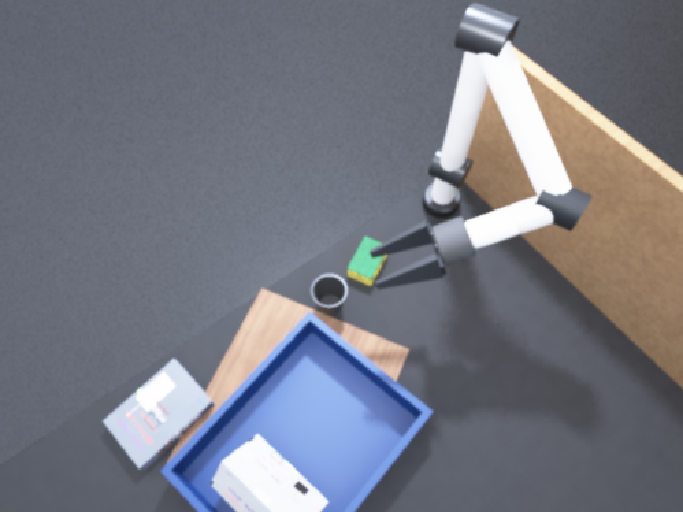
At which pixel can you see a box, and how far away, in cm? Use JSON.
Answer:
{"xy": [268, 494], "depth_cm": 85.9}

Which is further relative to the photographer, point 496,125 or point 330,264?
point 330,264

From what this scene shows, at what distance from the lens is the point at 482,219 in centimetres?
88.1

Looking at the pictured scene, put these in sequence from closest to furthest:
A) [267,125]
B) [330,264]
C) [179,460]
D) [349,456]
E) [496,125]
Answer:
[179,460]
[349,456]
[496,125]
[330,264]
[267,125]

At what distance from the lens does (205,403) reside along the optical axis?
3.296ft

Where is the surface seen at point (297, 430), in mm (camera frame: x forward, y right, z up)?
(1006, -85, -339)

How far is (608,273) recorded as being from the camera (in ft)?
3.40

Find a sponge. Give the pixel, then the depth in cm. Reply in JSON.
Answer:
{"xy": [364, 264], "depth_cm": 113.0}

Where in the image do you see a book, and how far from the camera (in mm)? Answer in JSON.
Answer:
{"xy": [158, 414], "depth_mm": 995}

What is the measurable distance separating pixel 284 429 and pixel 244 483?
16.5 centimetres

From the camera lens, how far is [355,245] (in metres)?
1.20

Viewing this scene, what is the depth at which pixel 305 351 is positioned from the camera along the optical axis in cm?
107.9

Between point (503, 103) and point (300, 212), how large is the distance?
4.954ft

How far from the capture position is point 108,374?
195.3 centimetres

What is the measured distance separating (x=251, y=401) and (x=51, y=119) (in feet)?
7.17

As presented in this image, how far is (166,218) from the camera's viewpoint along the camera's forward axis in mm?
2273

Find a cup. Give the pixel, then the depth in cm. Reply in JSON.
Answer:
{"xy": [329, 293], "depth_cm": 113.2}

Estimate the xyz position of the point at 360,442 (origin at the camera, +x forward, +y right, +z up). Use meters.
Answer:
(0.995, 0.036, -0.357)

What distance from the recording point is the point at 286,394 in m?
1.04

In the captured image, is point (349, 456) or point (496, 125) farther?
point (496, 125)

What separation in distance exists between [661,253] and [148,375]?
0.97 metres
